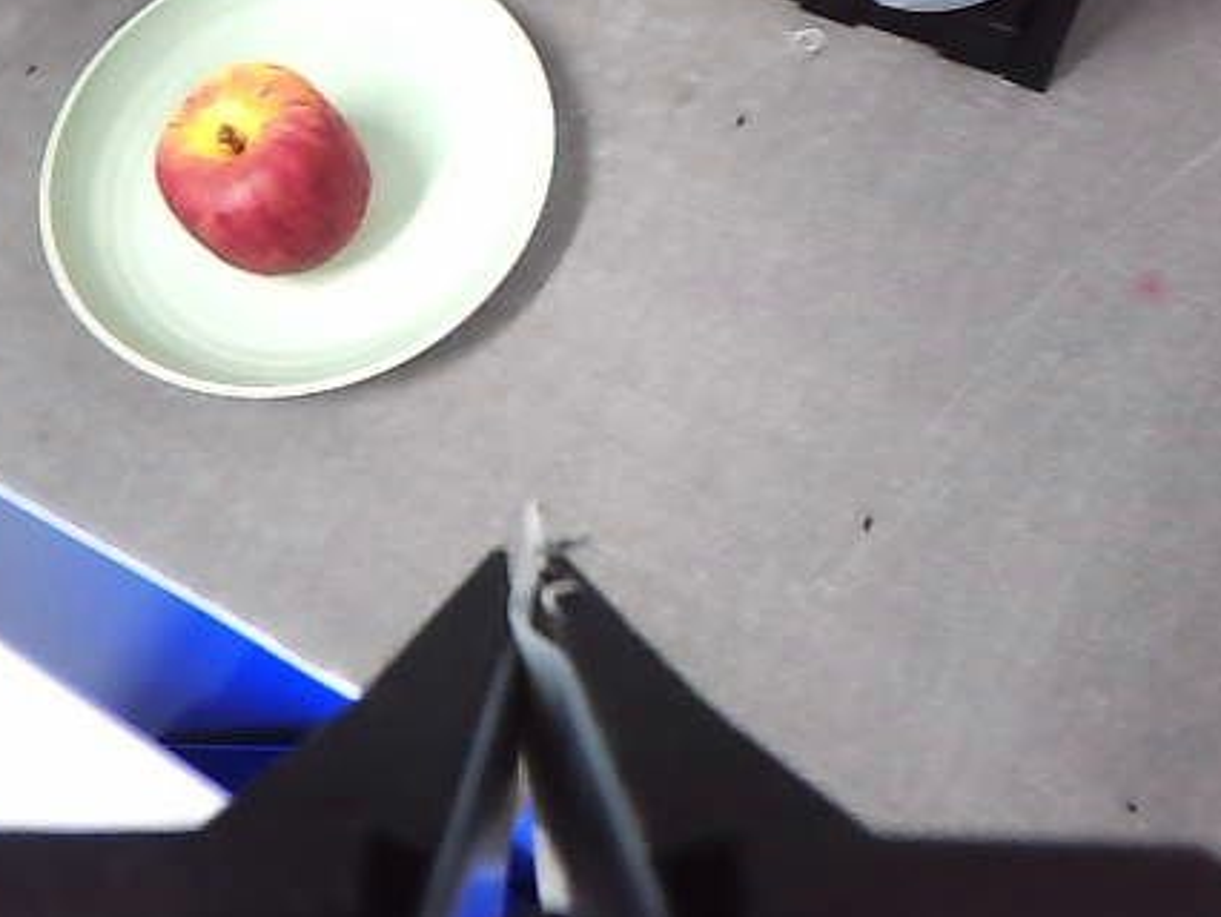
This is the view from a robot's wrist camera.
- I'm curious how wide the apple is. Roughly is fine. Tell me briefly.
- Close to 8 cm.
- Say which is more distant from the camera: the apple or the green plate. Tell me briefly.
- Probably the green plate.
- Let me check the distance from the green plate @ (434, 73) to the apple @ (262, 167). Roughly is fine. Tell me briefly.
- Roughly 11 cm in a straight line.
